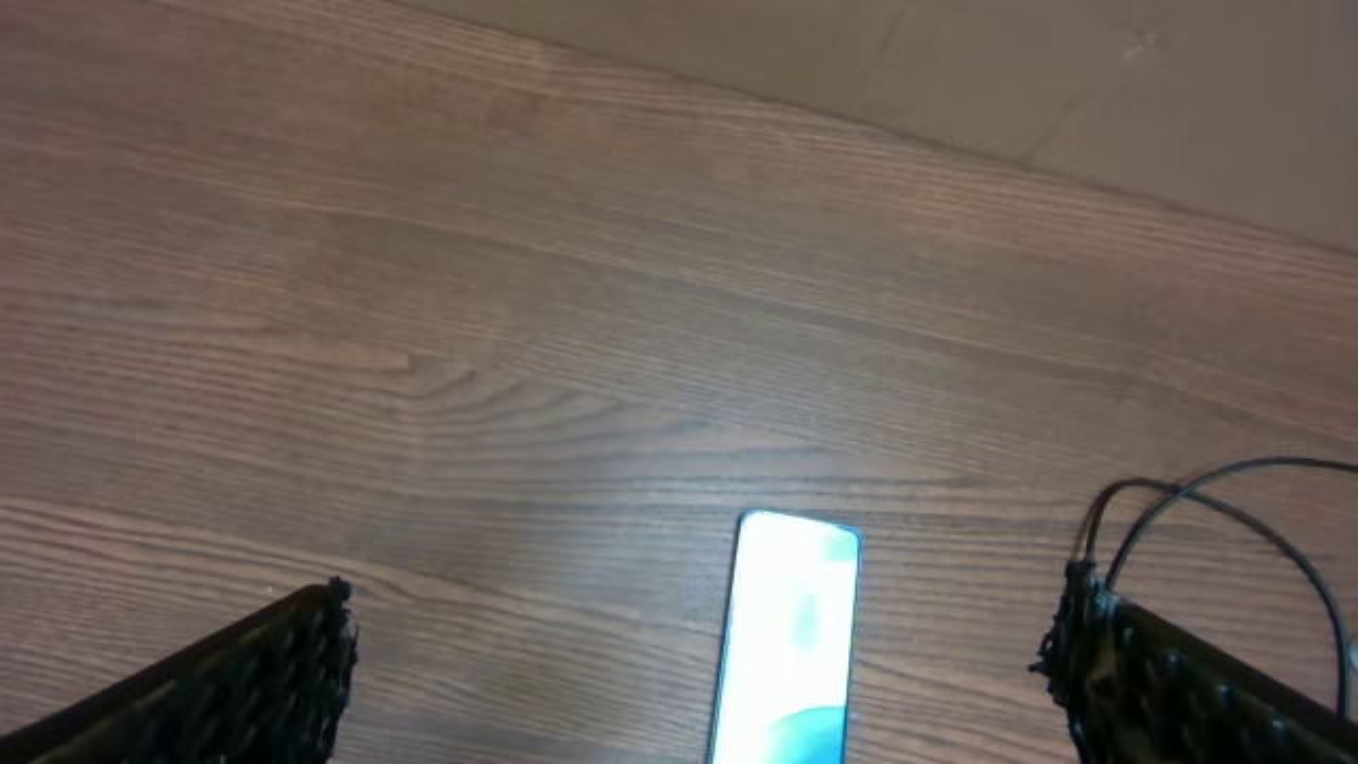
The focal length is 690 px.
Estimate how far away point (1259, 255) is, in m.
0.545
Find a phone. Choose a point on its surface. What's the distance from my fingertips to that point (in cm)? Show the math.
Where the fingertips would meet: pixel (674, 627), depth: about 9.5 cm
Phone: pixel (779, 720), depth: about 38.5 cm
Ahead = object depth - fingertip depth = 38.5 - 9.5 = 29.0 cm
Right of the fingertips: about 5.6 cm
Down from the fingertips: about 15.5 cm
Distance = sqrt(ahead^2 + right^2 + down^2) = sqrt(29.0^2 + 5.6^2 + 15.5^2) = 33.4 cm
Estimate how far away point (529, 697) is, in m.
0.375
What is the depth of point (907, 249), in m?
0.498
